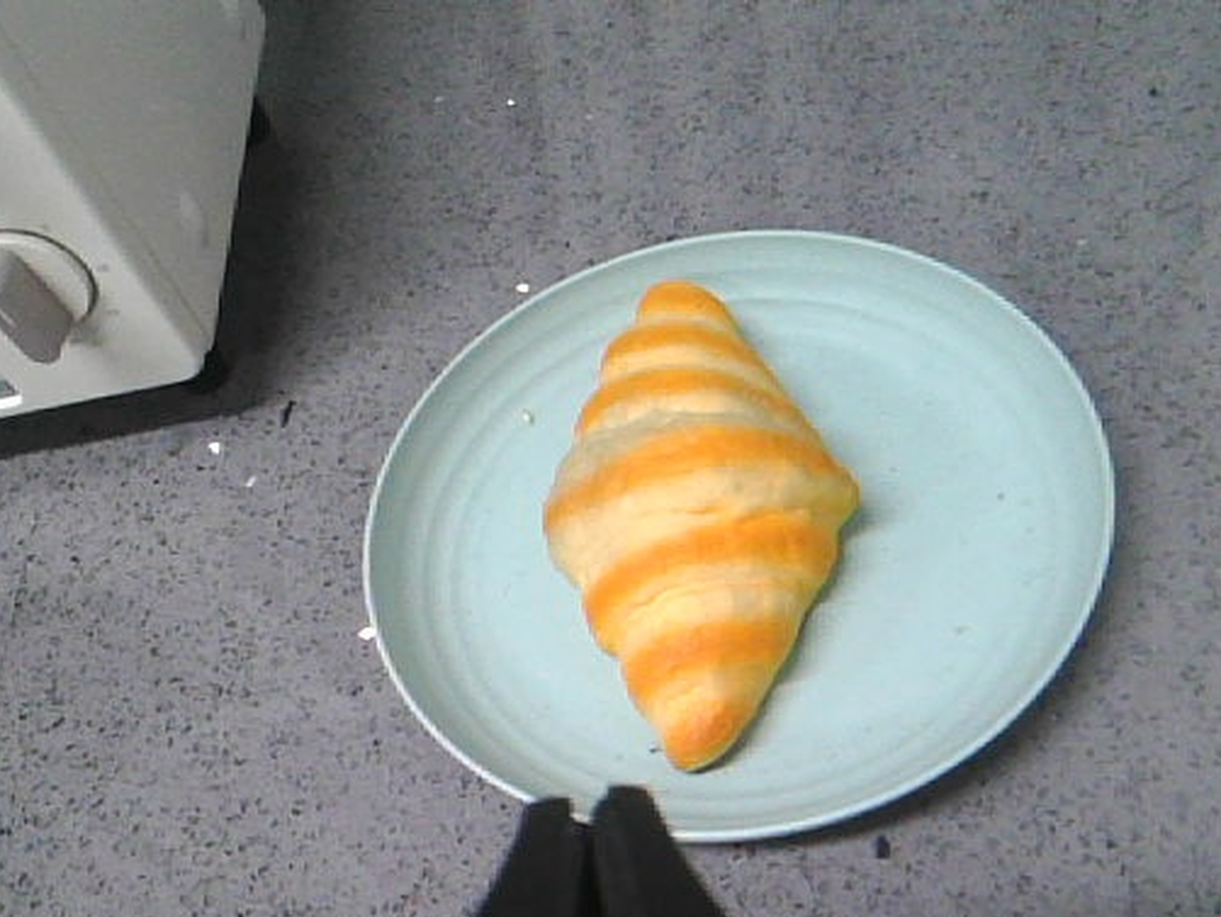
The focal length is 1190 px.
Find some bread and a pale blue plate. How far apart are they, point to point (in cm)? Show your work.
Bread: at (699, 504), depth ≈ 30.1 cm
Pale blue plate: at (937, 390), depth ≈ 35.5 cm
Offset across the image ≈ 8.4 cm
Depth offset = 35.5 - 30.1 = 5.4 cm
Total distance = √(offset across the image² + depth offset²) = √(8.4² + 5.4²) = 10.0 cm
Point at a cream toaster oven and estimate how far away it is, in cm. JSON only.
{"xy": [30, 159], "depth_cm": 31.8}
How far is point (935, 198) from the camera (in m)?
0.413
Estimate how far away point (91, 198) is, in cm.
33.5
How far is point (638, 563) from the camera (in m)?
0.303
